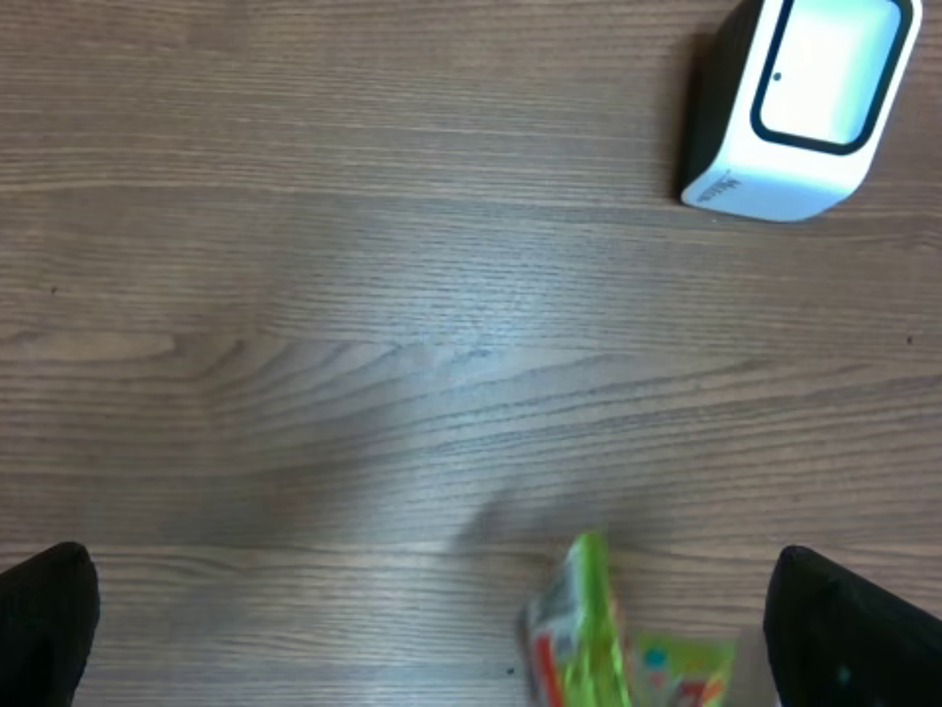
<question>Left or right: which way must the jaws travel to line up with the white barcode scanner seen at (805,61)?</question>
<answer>Right</answer>
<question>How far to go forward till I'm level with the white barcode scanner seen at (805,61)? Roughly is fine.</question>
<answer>12 in</answer>
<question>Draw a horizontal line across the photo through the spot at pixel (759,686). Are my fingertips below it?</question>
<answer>No</answer>
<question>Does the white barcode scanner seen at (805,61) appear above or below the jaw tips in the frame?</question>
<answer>Above</answer>
